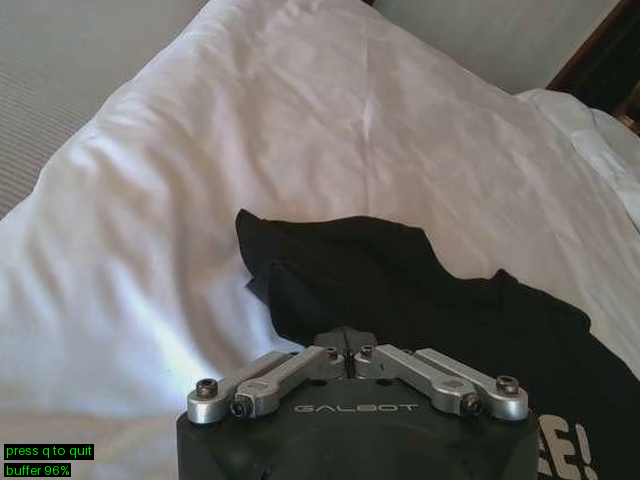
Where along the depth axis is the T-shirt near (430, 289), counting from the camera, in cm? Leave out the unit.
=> 47.1
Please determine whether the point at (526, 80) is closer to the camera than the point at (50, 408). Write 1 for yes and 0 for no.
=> 0
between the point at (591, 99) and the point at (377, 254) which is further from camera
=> point at (591, 99)
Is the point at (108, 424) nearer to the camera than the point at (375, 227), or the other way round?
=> point at (108, 424)
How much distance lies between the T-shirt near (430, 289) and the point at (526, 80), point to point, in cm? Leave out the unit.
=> 351.5
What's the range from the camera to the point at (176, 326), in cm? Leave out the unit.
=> 30.2
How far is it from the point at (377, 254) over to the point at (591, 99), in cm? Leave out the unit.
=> 351.8
